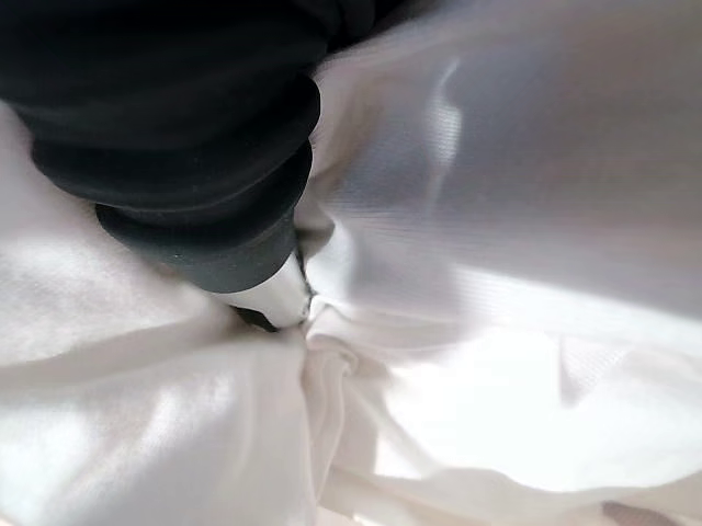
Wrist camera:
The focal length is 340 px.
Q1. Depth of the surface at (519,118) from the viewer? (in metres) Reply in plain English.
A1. Somewhere near 0.070 m.

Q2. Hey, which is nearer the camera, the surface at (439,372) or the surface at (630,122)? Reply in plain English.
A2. I'd say the surface at (630,122).

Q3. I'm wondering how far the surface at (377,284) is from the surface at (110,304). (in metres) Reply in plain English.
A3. That's roughly 0.056 m.

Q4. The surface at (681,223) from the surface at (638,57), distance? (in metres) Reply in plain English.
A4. Just about 0.032 m.

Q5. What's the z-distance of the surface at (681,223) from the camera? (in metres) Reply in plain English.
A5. The depth is 0.067 m.

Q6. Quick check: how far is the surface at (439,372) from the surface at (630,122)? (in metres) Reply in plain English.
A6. Approximately 0.081 m.

